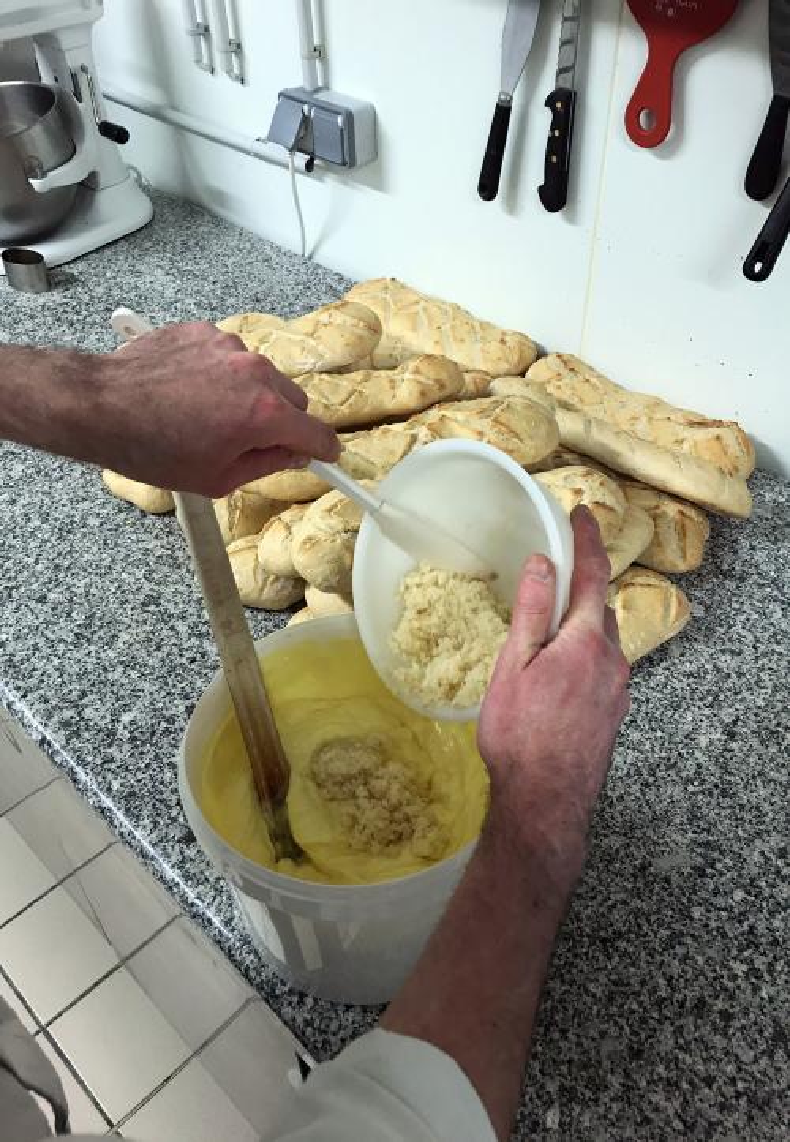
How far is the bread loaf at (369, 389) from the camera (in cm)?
91.3
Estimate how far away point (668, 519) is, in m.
0.85
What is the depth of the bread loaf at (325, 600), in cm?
79.9
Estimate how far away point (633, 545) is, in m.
0.82
